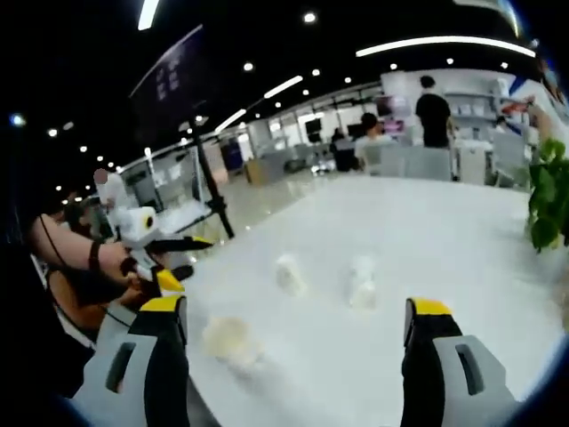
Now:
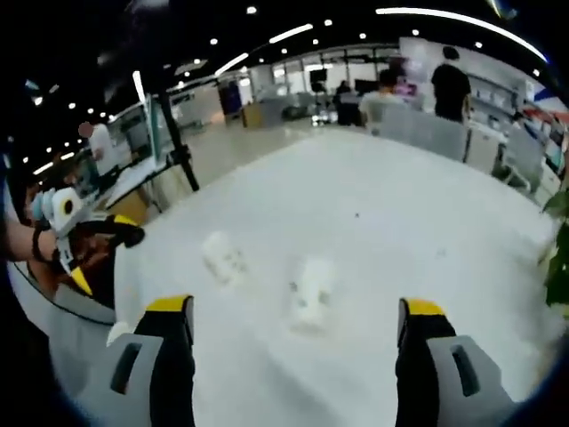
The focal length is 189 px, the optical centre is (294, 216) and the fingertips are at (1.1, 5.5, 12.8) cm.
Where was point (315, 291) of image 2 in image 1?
[368, 273]
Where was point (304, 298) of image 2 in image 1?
[362, 277]
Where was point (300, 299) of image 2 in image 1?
[360, 279]
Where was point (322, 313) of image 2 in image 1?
[374, 286]
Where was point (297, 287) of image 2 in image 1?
[355, 273]
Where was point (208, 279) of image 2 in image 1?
[278, 291]
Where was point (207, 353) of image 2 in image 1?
[293, 339]
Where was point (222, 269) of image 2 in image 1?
[297, 276]
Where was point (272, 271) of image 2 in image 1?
[329, 277]
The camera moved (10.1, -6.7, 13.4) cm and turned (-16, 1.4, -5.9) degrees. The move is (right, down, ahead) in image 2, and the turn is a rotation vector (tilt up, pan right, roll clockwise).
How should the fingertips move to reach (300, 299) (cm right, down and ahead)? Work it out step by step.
In image 1: (360, 279)
Lens distortion: small
With the camera's turn undone = (360, 279) rotated by (16, -1.4, 5.9) degrees = (348, 230)
Disparity in y = 230 - 299 = -69 px
Pixels from centre = 230 - 216 = 14 px
Depth = (focal length * move down - pixels from centre * move ahead) / disparity = (189 * (-6.7) - 14 * 13.4) / (-69) = (-1266.3 - 187.6) / (-69) = -1453.9 / (-69) = 21.1 cm
Right of the camera ~ 0.8 cm
Down from the camera ~ 10.0 cm
Offset = (right, down, depth) - fingertips = (0.8, 10.0, 21.1) - (1.1, 5.5, 12.8) = (-0.3, 4.5, 8.3) cm
Between the fingers? no
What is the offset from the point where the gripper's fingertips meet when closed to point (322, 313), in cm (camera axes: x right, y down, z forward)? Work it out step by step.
In image 1: (374, 286)
Lens distortion: significant, but it mostly cancels in the depth
With the camera's turn undone = (374, 286) rotated by (16, -1.4, 5.9) degrees = (359, 237)
Disparity in y = 237 - 313 = -76 px
Pixels from centre = 237 - 216 = 21 px
Depth = (focal length * move down - pixels from centre * move ahead) / disparity = (189 * (-6.7) - 21 * 13.4) / (-76) = (-1266.3 - 281.4) / (-76) = -1547.7 / (-76) = 20.4 cm
Right of the camera ~ 3.3 cm
Down from the camera ~ 11.7 cm
Offset = (right, down, depth) - fingertips = (3.3, 11.7, 20.4) - (1.1, 5.5, 12.8) = (2.2, 6.2, 7.6) cm
Between the fingers? no
